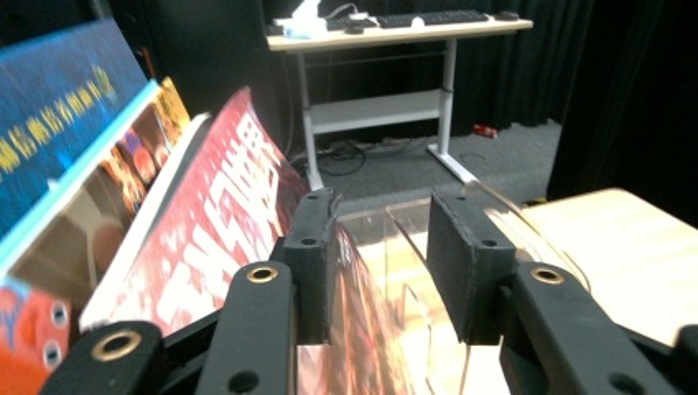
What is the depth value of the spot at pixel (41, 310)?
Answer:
0.09 m
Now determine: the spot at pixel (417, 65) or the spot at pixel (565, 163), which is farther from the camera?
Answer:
the spot at pixel (417, 65)
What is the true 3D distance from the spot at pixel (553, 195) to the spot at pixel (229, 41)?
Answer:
1.46 m
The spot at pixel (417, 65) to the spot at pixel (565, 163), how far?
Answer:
0.89 m
